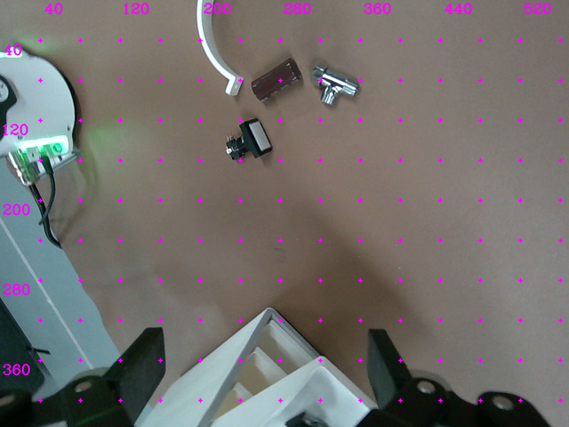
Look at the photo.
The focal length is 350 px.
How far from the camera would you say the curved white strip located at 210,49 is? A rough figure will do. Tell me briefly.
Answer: About 461 millimetres from the camera.
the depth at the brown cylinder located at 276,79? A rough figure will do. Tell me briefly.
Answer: Somewhere near 440 millimetres.
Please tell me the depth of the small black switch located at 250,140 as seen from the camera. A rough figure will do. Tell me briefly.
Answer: Estimated at 472 millimetres.
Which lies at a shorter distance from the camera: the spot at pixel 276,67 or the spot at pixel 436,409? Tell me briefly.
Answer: The spot at pixel 436,409 is closest.
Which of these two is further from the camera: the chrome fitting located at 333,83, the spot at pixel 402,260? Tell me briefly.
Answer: The spot at pixel 402,260 is the more distant one.
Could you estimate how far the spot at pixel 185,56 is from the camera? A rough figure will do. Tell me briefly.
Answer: Approximately 497 millimetres.
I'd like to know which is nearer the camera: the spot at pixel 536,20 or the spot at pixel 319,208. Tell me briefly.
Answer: Pretty sure it's the spot at pixel 536,20.
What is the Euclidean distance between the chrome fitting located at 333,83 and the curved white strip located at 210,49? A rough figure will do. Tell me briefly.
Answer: ~177 millimetres
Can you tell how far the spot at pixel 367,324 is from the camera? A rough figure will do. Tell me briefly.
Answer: Close to 548 millimetres.
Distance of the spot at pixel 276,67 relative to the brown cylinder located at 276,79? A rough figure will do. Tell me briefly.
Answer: About 15 millimetres apart.
